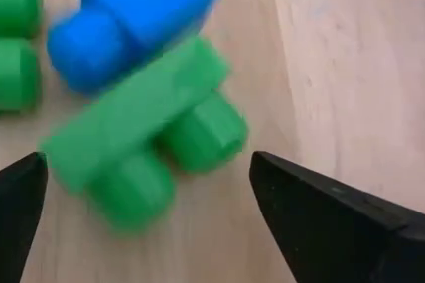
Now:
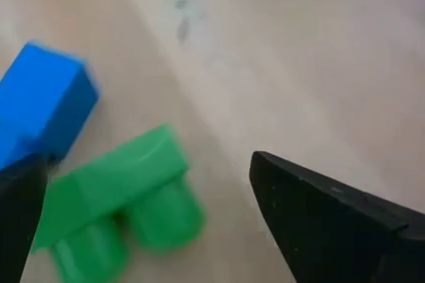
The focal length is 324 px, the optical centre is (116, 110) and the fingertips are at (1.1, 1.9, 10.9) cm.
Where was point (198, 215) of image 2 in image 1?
[242, 125]
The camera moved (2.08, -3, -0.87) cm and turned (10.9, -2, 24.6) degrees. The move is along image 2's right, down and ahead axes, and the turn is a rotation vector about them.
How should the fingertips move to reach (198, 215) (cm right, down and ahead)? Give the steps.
Match in image 1: (242, 125)
Lens distortion: small
Corrected for the turn = (242, 125) rotated by (-10.9, 2, -24.6) degrees = (264, 128)
Parallax in y = 128 - 215 = -87 px
Pixels from centre = 128 - 110 = 18 px
Depth = (focal length * move down - pixels from centre * move ahead) / parallax = (324 * (-3) - 18 * (-0.87)) / (-87) = (-972 - (-15.66)) / (-87) = -956.34 / (-87) = 11.0 cm
Right of the camera = (x - centre x) * depth / focal length = (198 - 116) * 11.0 / 324 = 2.8 cm
Down from the camera = (y - centre y) * depth / focal length = (215 - 110) * 11.0 / 324 = 3.6 cm
From the fingertips = (right, down, depth) - fingertips = (2.8, 3.6, 11.0) - (1.1, 1.9, 10.9) = (1.7, 1.7, 0.1) cm
Between the fingers? maybe
